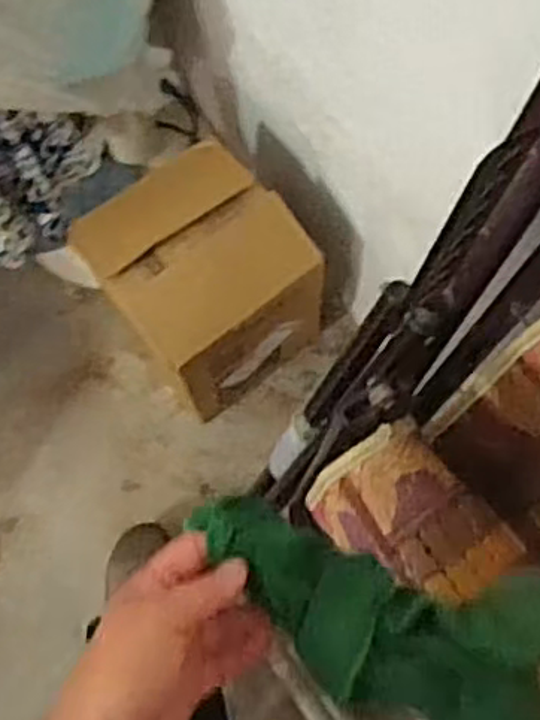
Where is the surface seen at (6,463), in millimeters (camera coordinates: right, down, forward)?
(-398, 154, 1362)

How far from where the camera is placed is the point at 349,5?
2.521ft

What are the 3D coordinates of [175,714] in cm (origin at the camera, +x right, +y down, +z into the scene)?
(-4.8, 17.6, 46.0)

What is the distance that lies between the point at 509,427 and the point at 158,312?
479 mm

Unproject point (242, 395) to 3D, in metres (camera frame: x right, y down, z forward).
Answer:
(-0.042, 0.050, 1.342)

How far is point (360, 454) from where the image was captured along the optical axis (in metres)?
0.671

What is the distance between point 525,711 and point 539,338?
265mm

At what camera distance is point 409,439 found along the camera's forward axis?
66.9 cm

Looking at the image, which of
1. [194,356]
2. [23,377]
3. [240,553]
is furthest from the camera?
[23,377]

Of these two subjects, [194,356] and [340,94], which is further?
[194,356]

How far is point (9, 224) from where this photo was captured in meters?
1.025

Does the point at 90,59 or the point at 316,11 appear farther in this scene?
the point at 90,59

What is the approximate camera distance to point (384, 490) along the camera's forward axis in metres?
0.663

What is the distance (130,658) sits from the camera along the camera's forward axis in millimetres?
436

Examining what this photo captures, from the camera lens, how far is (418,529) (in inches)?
25.96

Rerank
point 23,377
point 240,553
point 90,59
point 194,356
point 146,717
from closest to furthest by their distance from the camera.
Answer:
point 146,717 < point 240,553 < point 90,59 < point 194,356 < point 23,377

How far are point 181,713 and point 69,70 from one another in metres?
0.701

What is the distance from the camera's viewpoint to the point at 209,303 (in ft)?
3.499

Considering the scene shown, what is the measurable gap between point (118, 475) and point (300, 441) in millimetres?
486

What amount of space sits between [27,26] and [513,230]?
1.691 ft

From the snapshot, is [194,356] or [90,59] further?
[194,356]

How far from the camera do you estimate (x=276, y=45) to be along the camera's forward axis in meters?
0.977

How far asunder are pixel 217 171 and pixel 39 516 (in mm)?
592
